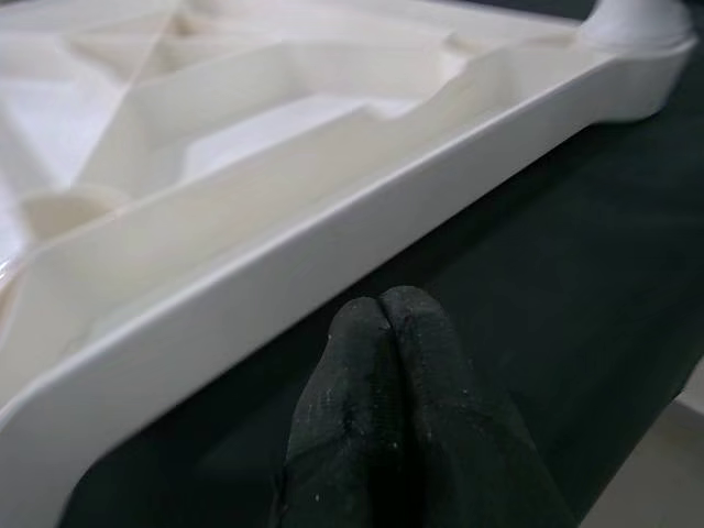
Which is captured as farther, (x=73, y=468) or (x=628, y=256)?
(x=628, y=256)

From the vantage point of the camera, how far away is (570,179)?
6.98 inches

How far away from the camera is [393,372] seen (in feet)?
0.22

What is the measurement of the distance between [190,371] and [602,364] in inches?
3.96

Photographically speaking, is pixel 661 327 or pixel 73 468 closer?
pixel 73 468

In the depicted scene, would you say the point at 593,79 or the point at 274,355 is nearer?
the point at 274,355

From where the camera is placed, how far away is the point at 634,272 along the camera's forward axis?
0.14 meters

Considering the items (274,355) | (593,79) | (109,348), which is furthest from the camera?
(593,79)

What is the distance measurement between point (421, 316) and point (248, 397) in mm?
56

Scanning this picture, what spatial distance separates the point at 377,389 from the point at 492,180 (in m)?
0.10

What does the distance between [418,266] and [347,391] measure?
0.08m

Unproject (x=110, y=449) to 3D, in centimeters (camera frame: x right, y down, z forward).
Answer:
(-5.4, 4.1, 9.9)

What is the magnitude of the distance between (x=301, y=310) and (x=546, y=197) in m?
0.10

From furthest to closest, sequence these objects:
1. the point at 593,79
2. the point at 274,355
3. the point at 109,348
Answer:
the point at 593,79
the point at 274,355
the point at 109,348

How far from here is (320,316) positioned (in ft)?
0.40

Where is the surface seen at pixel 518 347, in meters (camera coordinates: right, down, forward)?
(0.042, 0.022, 0.117)

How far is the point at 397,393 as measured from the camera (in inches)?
2.49

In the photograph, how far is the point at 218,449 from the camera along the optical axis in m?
0.10

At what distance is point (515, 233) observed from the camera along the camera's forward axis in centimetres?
14.7

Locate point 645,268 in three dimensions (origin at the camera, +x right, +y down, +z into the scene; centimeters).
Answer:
(9.4, 0.2, 14.5)

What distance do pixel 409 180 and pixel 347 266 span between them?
39 millimetres

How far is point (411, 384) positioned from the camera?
2.52 inches

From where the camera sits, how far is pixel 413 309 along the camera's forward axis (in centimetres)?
7.9
